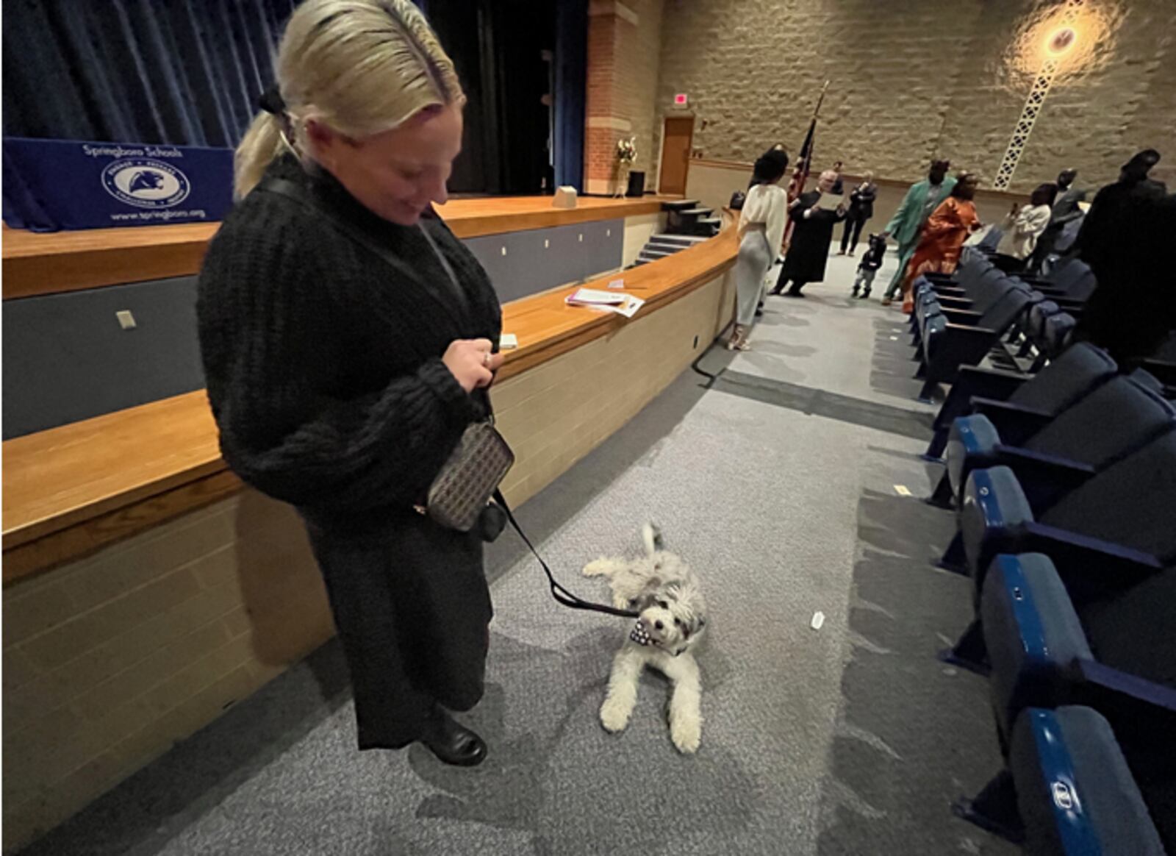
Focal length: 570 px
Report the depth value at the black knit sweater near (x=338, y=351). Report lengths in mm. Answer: 893 mm
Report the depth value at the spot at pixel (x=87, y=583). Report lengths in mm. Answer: 1198 mm
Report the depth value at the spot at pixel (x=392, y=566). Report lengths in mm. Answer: 1086 mm
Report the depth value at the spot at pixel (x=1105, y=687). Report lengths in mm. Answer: 1111 mm
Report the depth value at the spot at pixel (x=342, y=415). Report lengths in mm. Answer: 906 mm
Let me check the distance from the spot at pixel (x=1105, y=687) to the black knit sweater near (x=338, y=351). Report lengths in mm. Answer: 1545 mm
